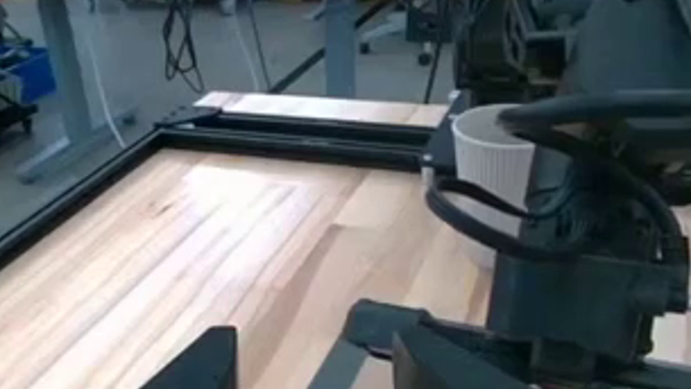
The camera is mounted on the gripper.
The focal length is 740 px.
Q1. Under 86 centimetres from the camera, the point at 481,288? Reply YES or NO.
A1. YES

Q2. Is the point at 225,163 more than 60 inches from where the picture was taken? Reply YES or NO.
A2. NO

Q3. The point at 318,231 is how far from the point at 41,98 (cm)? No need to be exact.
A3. 331 centimetres

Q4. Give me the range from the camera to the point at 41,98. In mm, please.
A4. 3554 millimetres

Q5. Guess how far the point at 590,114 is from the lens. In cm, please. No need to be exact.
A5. 26 centimetres

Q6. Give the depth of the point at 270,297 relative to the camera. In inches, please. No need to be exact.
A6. 22 inches

